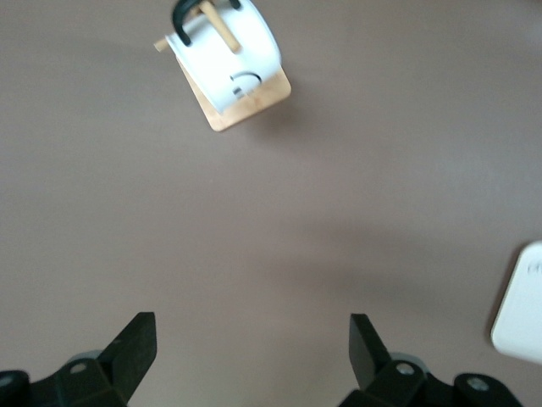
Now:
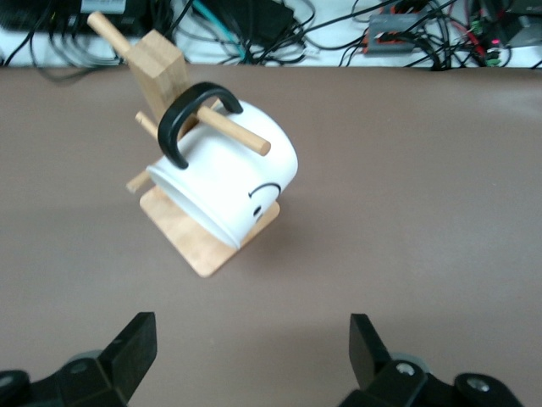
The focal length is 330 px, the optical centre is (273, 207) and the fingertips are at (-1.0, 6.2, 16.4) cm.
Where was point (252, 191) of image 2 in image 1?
[234, 76]
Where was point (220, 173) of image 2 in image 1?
[212, 56]
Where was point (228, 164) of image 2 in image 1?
[219, 50]
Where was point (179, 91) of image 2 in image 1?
out of view
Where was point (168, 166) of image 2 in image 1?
[178, 40]
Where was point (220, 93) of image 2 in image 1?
out of view
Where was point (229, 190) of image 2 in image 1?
[216, 71]
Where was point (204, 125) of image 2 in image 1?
[205, 15]
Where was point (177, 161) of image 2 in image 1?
[182, 39]
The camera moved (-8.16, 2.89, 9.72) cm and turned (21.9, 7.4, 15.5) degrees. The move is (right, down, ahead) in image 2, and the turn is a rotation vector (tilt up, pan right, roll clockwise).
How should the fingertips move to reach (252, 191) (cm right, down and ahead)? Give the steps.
Same point in image 1: (234, 76)
Lens distortion: small
With the camera's turn undone = (234, 76) rotated by (-21.9, -7.4, -15.5) degrees = (178, 225)
Parallax in x = 178 − 252 = -74 px
Pixels from centre = 178 − 273 = -95 px
Depth = (focal length × move right − pixels from centre × move ahead) / parallax = (330 × (-8.16) − (-95) × 9.72) / (-74) = (-2692.8 − (-923.4)) / (-74) = -1769.4 / (-74) = 23.9 cm
Right of the camera = (x − centre x) × depth / focal length = (252 − 273) × 23.9 / 330 = -1.5 cm
Down from the camera = (y − centre y) × depth / focal length = (191 − 207) × 23.9 / 330 = -1.2 cm
Offset = (right, down, depth) − fingertips = (-1.5, -1.2, 23.9) − (-1.0, 6.2, 16.4) = (-0.5, -7.4, 7.5) cm
Between the fingers? no
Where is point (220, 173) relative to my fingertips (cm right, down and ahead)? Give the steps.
Same point in image 1: (212, 56)
Lens distortion: small
With the camera's turn undone = (212, 56) rotated by (-21.9, -7.4, -15.5) degrees = (153, 213)
Parallax in x = 153 − 220 = -67 px
Pixels from centre = 153 − 273 = -120 px
Depth = (focal length × move right − pixels from centre × move ahead) / parallax = (330 × (-8.16) − (-120) × 9.72) / (-67) = (-2692.8 − (-1166.4)) / (-67) = -1526.4 / (-67) = 22.8 cm
Right of the camera = (x − centre x) × depth / focal length = (220 − 273) × 22.8 / 330 = -3.7 cm
Down from the camera = (y − centre y) × depth / focal length = (173 − 207) × 22.8 / 330 = -2.3 cm
Offset = (right, down, depth) − fingertips = (-3.7, -2.3, 22.8) − (-1.0, 6.2, 16.4) = (-2.7, -8.5, 6.4) cm
Between the fingers? no
